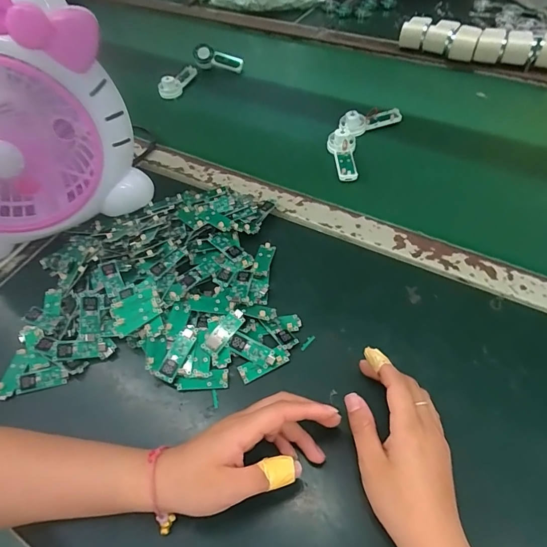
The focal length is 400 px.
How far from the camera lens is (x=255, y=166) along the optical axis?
2.331 feet

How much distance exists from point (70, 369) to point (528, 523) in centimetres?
42.1

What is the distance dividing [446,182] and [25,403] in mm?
586

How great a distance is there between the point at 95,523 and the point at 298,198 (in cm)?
40.2

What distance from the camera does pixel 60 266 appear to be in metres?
0.457

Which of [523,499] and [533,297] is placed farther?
[533,297]

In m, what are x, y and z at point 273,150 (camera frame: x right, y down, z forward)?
(0.000, -0.211, 0.677)

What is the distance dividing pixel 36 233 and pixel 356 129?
460 mm

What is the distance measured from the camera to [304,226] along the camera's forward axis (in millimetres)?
493

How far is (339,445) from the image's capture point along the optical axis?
34.0 cm

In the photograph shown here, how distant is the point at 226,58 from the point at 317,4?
0.298 m

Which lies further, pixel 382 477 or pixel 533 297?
pixel 533 297

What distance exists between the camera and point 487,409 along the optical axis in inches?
13.75

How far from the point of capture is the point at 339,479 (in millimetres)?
326

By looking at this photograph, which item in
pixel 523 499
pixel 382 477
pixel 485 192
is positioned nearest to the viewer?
pixel 382 477

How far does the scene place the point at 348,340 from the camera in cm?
39.9

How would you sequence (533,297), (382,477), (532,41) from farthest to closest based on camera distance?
(532,41)
(533,297)
(382,477)

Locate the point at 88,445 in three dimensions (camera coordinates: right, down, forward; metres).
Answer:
(-0.148, 0.138, 0.318)

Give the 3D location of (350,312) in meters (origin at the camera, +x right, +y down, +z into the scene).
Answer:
(0.080, 0.041, 0.412)

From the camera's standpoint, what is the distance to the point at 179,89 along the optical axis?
0.728 meters

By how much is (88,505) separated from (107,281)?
21.6 centimetres

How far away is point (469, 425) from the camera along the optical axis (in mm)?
343

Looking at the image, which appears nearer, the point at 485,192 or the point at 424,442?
the point at 424,442
